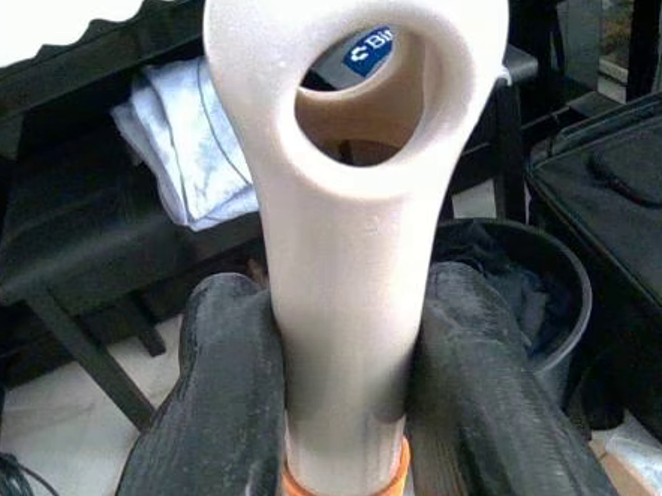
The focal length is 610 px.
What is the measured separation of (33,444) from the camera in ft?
3.389

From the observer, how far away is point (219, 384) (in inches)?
2.66

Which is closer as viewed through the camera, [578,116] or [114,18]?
[114,18]

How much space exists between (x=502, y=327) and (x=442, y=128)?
0.030 m

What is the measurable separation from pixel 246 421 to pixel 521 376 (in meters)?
0.032

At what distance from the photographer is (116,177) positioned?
74.6 cm

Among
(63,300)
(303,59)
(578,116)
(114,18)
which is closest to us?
(303,59)

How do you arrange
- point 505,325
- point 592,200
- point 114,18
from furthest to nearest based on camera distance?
point 592,200 > point 114,18 > point 505,325

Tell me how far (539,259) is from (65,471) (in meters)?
0.815

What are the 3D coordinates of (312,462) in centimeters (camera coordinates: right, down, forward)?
(-0.3, 3.6, 10.0)

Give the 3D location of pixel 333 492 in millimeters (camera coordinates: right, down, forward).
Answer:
(0, 43, 104)

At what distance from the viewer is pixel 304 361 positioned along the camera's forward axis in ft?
0.276

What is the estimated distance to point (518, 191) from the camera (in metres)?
0.860

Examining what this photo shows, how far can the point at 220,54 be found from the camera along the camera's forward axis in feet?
0.207

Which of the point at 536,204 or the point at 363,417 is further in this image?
the point at 536,204

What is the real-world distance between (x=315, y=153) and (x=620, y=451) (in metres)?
0.886

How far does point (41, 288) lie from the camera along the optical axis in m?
0.683

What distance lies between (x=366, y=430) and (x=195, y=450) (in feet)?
0.131

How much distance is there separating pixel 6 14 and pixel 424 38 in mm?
632

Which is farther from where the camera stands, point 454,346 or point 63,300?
point 63,300

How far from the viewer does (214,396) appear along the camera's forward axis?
0.066 meters

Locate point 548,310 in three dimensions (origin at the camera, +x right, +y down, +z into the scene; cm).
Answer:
(24.6, 7.1, 69.7)

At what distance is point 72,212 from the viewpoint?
2.364ft
